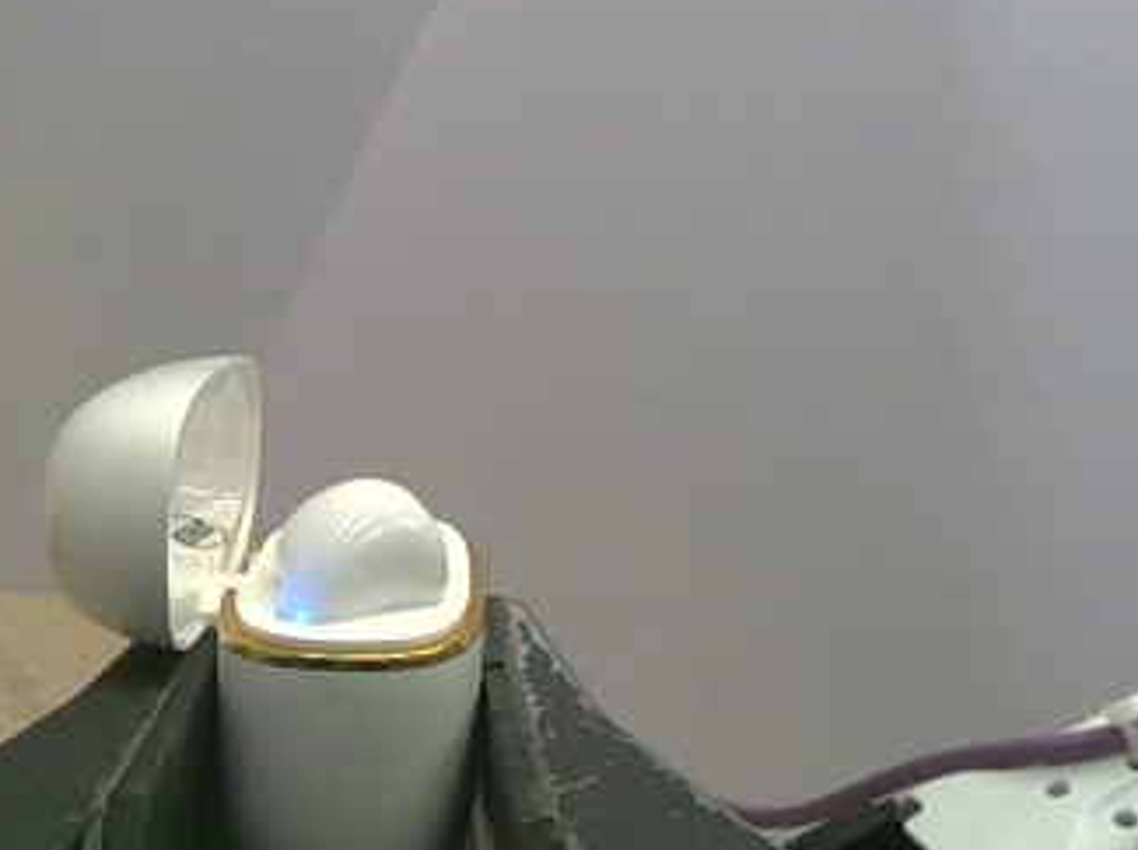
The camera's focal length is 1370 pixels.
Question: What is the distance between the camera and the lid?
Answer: About 11.1 centimeters

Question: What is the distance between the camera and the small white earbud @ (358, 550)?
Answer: About 11.6 centimeters

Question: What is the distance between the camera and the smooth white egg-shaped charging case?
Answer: About 11.4 centimeters

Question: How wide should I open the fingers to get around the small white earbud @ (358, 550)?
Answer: About 1.5 centimeters

